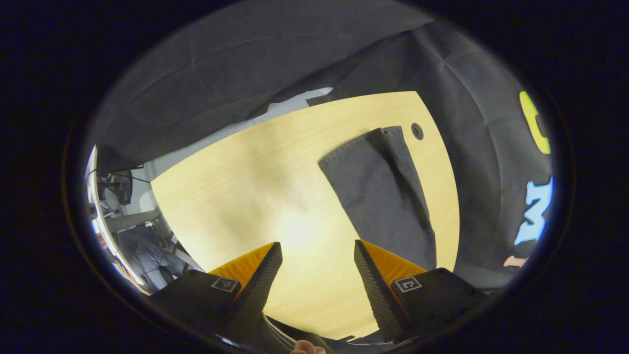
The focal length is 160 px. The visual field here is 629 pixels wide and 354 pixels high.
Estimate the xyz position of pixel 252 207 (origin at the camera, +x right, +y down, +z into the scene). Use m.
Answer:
(-0.118, 0.059, 0.278)

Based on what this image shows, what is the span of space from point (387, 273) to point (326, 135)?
302 millimetres

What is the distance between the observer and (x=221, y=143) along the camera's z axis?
264mm

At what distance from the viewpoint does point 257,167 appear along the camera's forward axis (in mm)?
284

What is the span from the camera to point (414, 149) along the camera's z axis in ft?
1.272

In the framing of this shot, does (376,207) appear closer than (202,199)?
No

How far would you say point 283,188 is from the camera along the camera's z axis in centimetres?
29.5

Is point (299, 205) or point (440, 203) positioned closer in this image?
point (299, 205)

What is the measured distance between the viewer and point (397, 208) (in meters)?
0.360

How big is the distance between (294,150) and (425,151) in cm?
41.0

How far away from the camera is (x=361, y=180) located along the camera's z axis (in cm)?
33.4

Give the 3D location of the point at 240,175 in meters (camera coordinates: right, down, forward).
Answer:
(-0.139, -0.010, 0.274)

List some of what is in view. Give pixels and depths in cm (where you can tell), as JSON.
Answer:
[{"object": "light wooden table", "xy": [256, 187], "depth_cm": 28.2}, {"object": "black cloth wall", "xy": [491, 147]}]

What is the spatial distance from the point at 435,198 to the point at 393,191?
21.1 centimetres

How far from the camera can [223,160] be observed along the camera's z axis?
0.869 ft

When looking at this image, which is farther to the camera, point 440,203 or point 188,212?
point 440,203

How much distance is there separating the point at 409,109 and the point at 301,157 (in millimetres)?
405

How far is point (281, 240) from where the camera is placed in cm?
29.1
